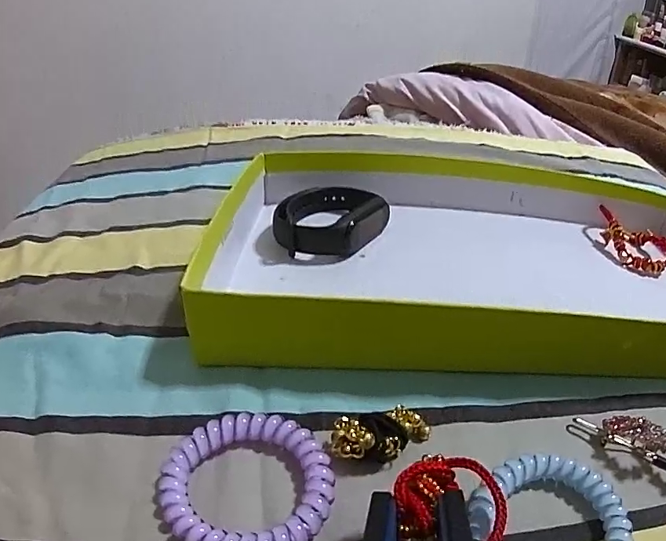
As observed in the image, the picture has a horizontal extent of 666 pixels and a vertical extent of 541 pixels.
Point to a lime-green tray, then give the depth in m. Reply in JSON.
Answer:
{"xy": [485, 332], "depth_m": 0.158}

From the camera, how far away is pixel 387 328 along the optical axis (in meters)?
0.160

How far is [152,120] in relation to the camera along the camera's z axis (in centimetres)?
115.4

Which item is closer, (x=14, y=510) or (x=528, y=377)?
(x=14, y=510)

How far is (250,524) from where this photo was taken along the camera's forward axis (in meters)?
0.122

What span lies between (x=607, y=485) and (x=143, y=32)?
1.260m

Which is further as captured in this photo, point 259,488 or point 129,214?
point 129,214

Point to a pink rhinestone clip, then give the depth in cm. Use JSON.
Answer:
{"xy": [649, 446], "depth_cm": 13.7}

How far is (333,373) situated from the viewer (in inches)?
6.79

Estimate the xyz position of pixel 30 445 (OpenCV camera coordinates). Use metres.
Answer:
(-0.114, 0.055, 0.144)

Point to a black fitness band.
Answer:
[332, 224]

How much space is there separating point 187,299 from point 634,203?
0.279 m

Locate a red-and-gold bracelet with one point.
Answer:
(638, 246)

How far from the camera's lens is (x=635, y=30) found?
185.8cm

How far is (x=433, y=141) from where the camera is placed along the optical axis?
41.3 cm

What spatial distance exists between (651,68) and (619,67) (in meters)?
0.191

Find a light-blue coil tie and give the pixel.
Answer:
(579,532)

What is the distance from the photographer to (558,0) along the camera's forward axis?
162.1 cm

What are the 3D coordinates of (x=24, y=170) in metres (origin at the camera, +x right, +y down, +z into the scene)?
(-0.775, -0.294, 1.021)

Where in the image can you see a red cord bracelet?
(426, 481)

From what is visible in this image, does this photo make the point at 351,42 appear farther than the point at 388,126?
Yes

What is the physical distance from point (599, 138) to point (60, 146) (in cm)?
114.9

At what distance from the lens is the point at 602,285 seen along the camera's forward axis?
0.736 ft
